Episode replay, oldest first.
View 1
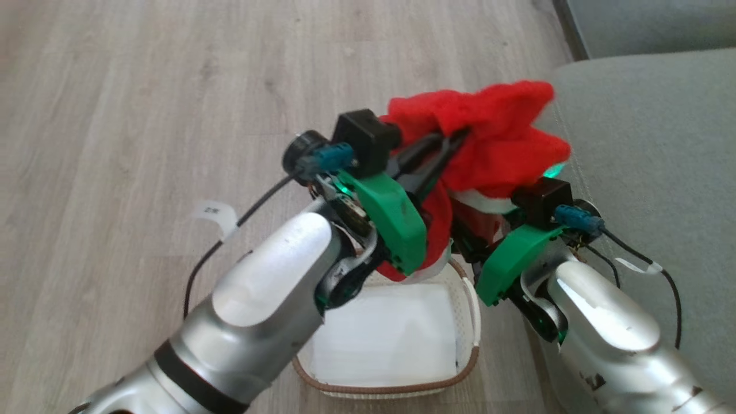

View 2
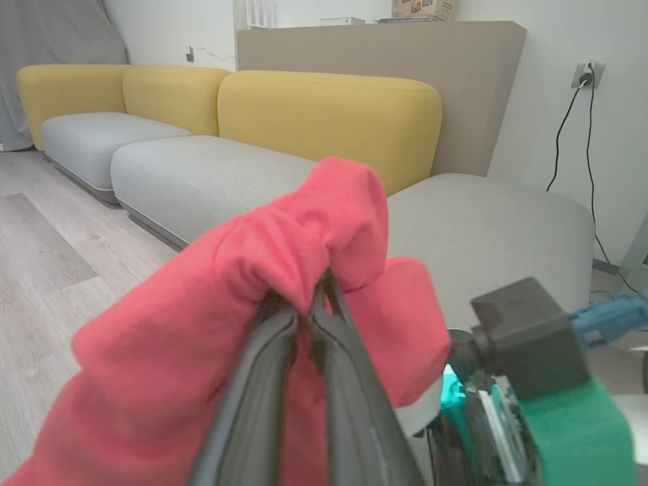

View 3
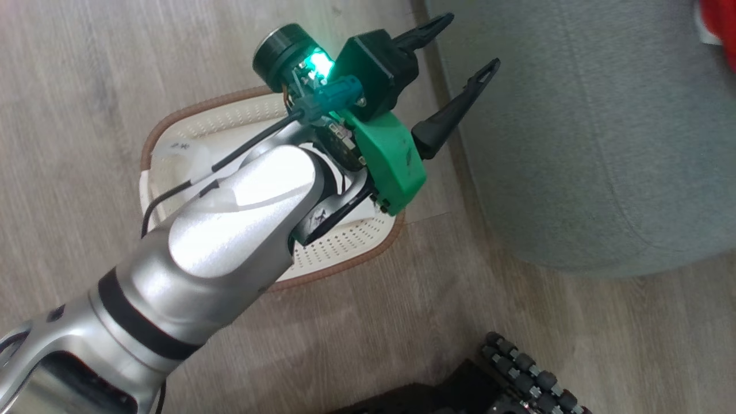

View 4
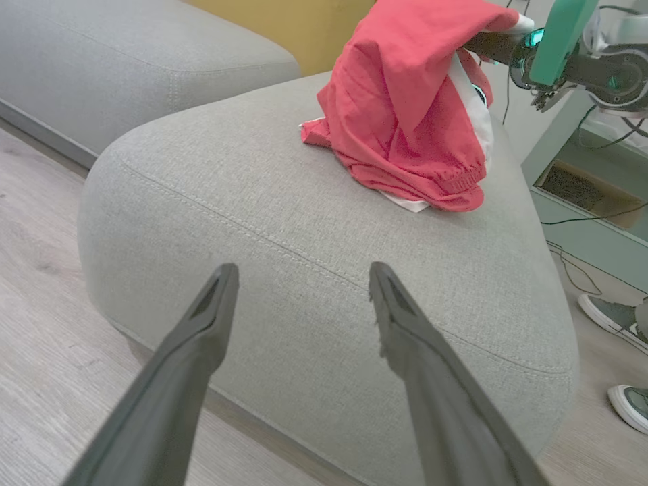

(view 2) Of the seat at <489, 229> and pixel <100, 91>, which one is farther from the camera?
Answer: Pixel <100, 91> is further.
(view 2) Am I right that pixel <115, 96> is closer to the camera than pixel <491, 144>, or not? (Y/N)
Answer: N
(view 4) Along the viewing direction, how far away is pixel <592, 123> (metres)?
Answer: I'd say 1.15 metres.
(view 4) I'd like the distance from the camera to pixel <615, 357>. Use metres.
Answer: About 0.90 metres from the camera.
